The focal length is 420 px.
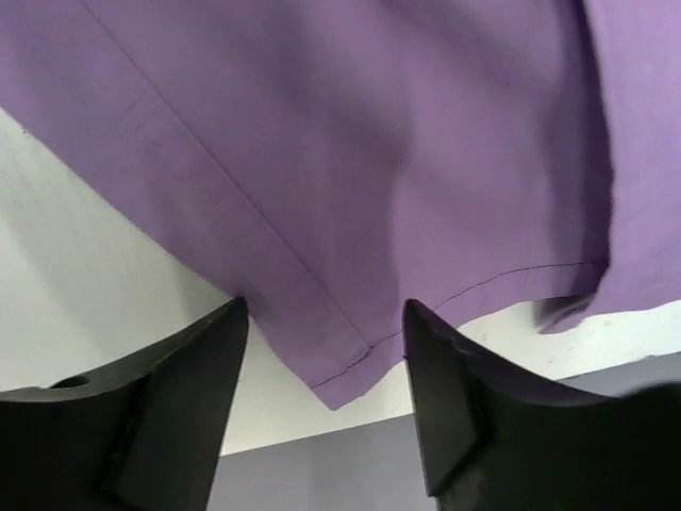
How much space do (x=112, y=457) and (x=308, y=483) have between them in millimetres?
190

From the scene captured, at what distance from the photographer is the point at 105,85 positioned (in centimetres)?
10.3

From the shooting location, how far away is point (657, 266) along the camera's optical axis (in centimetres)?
18.0

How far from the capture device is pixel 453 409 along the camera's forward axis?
0.262ft

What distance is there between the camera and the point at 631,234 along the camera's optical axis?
0.167m

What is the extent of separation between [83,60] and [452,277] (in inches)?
5.39

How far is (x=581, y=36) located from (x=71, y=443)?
0.501ft

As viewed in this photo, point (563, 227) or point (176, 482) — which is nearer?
point (176, 482)

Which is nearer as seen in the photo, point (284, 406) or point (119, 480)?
point (119, 480)

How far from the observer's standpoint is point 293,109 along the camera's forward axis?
115 mm

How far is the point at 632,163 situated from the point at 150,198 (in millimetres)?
165

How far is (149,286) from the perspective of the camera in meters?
0.134

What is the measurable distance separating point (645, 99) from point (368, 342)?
5.17 inches

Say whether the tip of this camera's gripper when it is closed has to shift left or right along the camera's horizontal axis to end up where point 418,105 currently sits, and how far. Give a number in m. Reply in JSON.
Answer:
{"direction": "right", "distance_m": 0.029}

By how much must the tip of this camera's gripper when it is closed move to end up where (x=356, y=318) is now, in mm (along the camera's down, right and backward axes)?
(6, 13, -15)

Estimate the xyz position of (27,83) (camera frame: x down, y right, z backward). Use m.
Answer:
(-0.042, -0.074, -0.097)

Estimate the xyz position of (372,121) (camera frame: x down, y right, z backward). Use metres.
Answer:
(-0.041, 0.009, -0.121)

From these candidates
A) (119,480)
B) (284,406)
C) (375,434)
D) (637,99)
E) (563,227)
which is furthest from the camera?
(375,434)

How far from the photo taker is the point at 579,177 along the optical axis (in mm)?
151

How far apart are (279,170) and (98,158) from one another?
48 mm

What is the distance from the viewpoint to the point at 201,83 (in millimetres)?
110

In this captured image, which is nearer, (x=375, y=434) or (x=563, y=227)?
(x=563, y=227)

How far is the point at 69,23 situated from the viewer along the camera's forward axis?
0.095m

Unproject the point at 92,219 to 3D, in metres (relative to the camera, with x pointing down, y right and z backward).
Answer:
(-0.012, -0.070, -0.117)

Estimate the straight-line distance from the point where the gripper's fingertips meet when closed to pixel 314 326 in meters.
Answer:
0.015

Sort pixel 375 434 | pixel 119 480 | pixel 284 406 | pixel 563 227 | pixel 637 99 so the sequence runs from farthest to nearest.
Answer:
pixel 375 434
pixel 284 406
pixel 563 227
pixel 637 99
pixel 119 480

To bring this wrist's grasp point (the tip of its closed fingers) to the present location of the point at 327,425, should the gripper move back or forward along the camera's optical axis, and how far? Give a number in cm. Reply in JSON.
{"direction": "forward", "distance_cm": 5.6}
